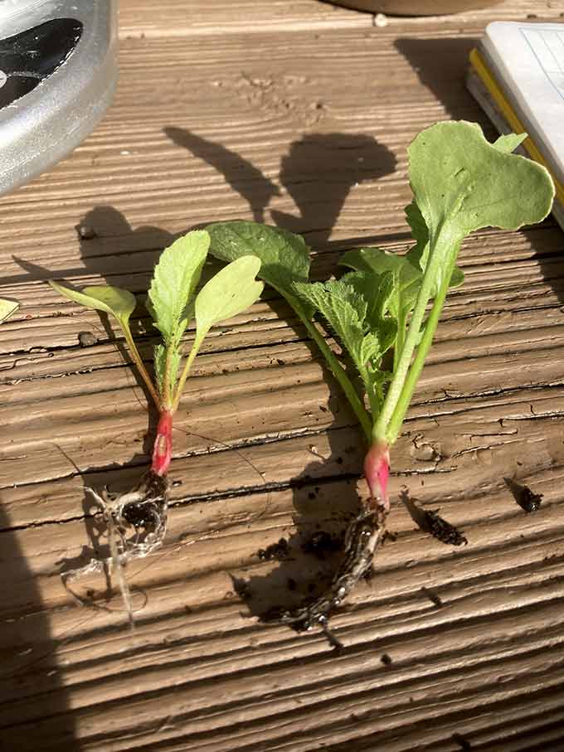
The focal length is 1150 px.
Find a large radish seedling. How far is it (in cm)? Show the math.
Position in the image: (394, 300)
Endpoints: (278, 619), (460, 122)
Apparent size = √((460 − 278)² + (619 − 122)²) = 529 px
True size ≈ 9.4 cm
Depth = focal length × true size / apparent size = 1150 × 9.4 / 529 = 20.4 cm
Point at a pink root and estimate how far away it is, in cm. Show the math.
Position in the image: (378, 472)
Endpoints: (376, 441), (386, 511)
Apparent size = √((386 − 376)² + (511 − 441)²) = 71 px
True size ≈ 1.2 cm
Depth = focal length × true size / apparent size = 1150 × 1.2 / 71 = 19.4 cm
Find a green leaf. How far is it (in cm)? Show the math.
Position in the image: (473, 183)
Endpoints: (410, 165), (551, 206)
Apparent size = √((551 − 410)² + (206 − 165)²) = 147 px
True size ≈ 2.5 cm
Depth = focal length × true size / apparent size = 1150 × 2.5 / 147 = 19.6 cm
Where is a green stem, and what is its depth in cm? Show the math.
Position in the image: (405, 352)
Endpoints: (379, 439), (437, 254)
Apparent size = √((437 − 379)² + (439 − 254)²) = 194 px
True size ≈ 3.4 cm
Depth = focal length × true size / apparent size = 1150 × 3.4 / 194 = 20.2 cm
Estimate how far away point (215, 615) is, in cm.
18.6
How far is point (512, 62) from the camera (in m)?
0.268
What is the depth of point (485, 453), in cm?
20.8
